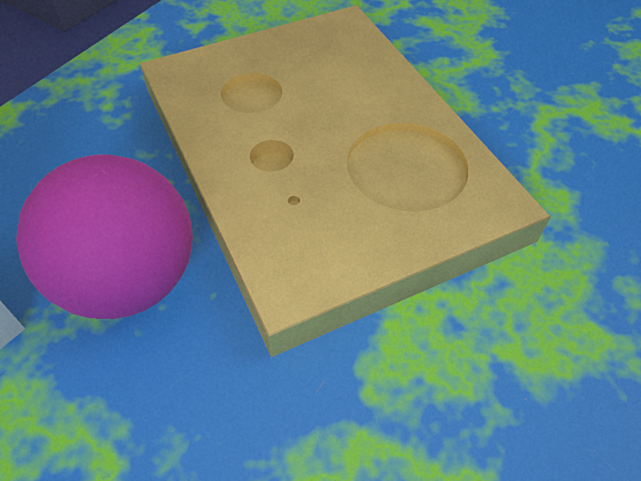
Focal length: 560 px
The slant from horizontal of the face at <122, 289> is 77 degrees.
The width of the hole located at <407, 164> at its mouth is 5.0 cm.
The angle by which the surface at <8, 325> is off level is 90 degrees.
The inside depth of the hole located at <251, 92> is 0.5 cm.
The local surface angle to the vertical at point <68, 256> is 40 degrees.
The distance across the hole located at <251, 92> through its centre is 2.8 cm.
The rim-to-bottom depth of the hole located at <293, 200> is 0.3 cm.
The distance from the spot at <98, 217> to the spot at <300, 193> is 8.1 cm.
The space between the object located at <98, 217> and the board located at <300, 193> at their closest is 1.0 cm.
